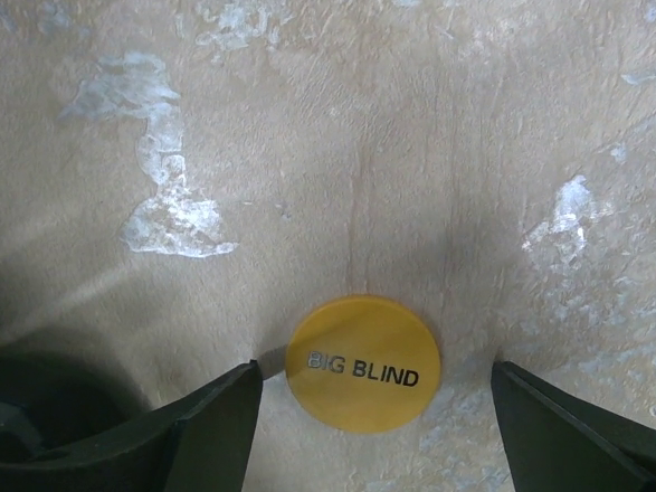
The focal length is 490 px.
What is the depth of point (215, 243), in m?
0.142
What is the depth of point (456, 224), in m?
0.138
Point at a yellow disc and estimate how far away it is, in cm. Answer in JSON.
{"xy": [363, 360], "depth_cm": 14.9}
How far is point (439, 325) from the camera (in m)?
0.149
